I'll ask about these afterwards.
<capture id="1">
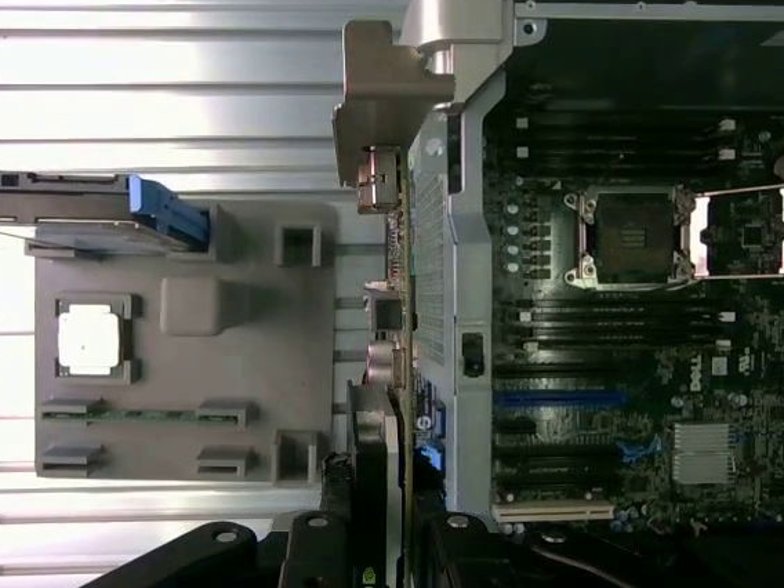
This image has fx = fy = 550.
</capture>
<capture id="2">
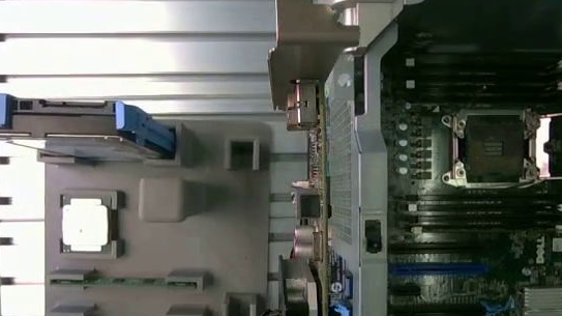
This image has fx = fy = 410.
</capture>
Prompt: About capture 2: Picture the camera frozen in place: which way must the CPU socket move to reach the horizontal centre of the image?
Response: Left.

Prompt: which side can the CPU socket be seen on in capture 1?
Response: Right.

